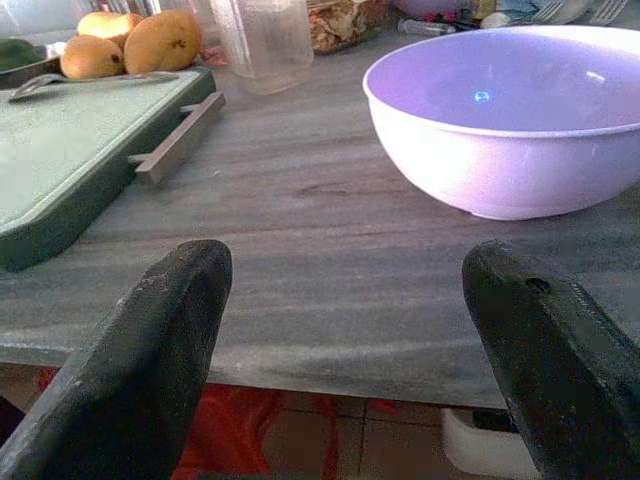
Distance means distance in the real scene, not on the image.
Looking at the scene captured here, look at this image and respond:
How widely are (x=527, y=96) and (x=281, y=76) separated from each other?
0.760ft

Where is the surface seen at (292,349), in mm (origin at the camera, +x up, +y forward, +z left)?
(-42, 154, 10)

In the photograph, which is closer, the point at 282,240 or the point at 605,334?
the point at 605,334

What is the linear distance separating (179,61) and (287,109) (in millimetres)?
222

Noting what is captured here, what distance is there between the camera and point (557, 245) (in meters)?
0.174

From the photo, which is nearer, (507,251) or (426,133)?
(507,251)

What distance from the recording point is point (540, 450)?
7.1 cm

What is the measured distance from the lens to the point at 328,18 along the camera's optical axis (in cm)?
43.7

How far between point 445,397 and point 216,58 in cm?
47.9

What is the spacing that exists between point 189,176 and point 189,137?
46 mm

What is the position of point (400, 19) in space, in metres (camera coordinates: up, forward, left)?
(0.268, 0.496, -0.099)

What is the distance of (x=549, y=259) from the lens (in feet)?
0.553

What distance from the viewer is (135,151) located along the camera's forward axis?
291 mm

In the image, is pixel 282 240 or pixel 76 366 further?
pixel 282 240

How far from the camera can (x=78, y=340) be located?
17.4 centimetres

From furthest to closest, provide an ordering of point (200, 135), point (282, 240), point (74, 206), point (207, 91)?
1. point (207, 91)
2. point (200, 135)
3. point (74, 206)
4. point (282, 240)

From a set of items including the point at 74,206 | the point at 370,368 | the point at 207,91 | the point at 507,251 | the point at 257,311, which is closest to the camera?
the point at 507,251

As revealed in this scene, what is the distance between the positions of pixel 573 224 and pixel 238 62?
1.035ft

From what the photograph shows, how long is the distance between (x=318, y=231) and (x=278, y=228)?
2.2 centimetres

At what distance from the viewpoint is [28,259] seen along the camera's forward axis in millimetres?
217

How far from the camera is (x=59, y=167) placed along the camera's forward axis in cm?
26.9

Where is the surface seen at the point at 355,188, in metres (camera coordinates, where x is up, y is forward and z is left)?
(0.029, 0.234, -0.020)

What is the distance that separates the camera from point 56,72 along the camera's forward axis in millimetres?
530
